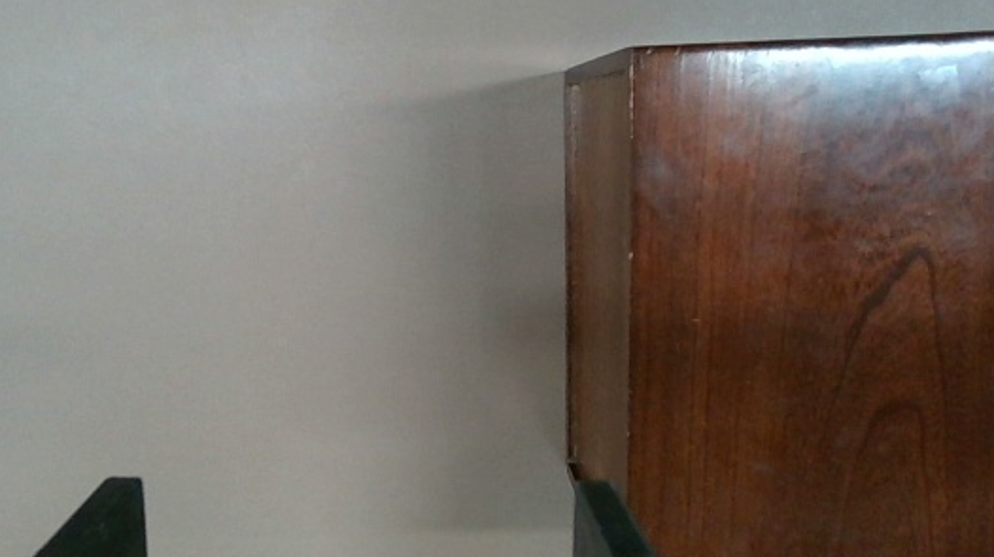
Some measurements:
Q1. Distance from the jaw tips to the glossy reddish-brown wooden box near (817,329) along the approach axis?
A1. Estimated 24.5 cm.

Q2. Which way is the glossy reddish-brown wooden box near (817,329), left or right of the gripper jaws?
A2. Right for the glossy reddish-brown wooden box near (817,329).

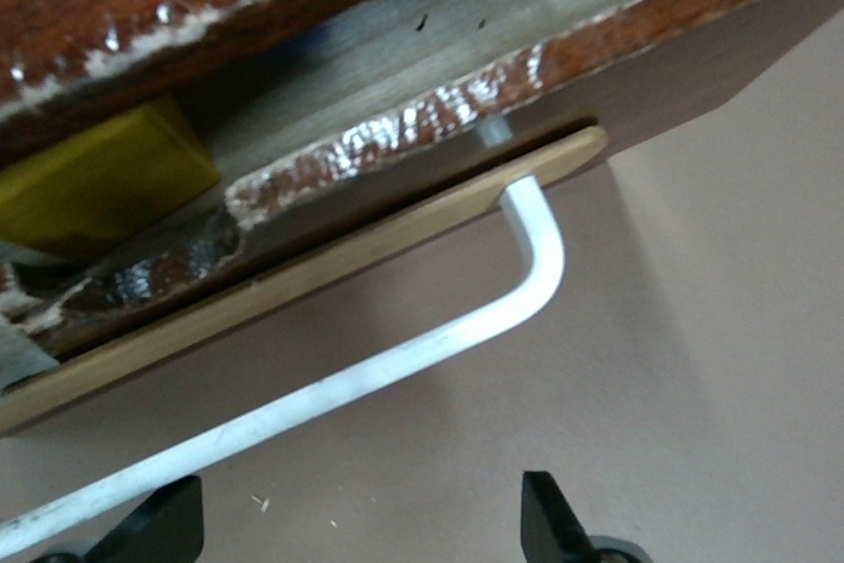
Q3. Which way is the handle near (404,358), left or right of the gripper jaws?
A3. Right for the handle near (404,358).

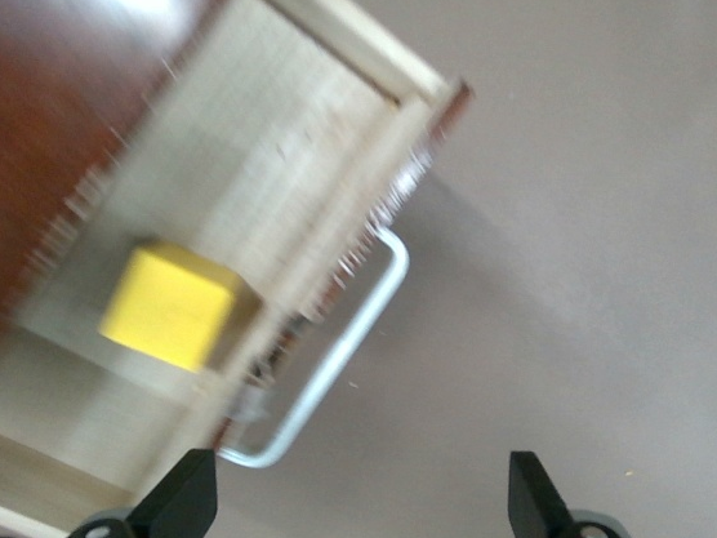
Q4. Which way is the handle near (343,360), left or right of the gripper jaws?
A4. Left for the handle near (343,360).

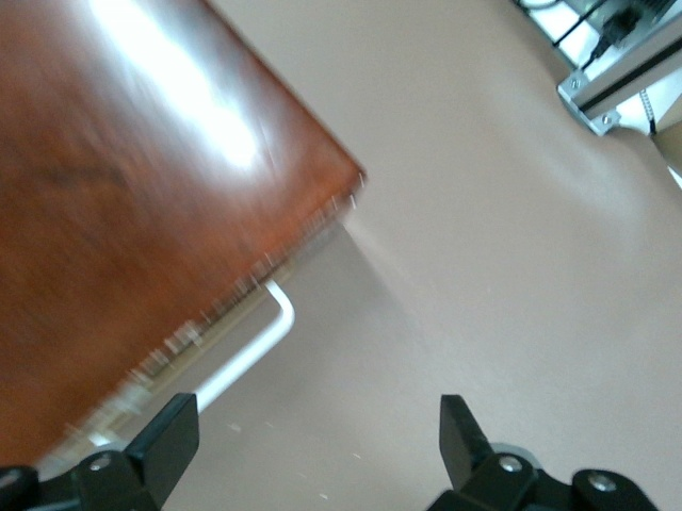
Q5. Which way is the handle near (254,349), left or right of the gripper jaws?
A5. Left for the handle near (254,349).

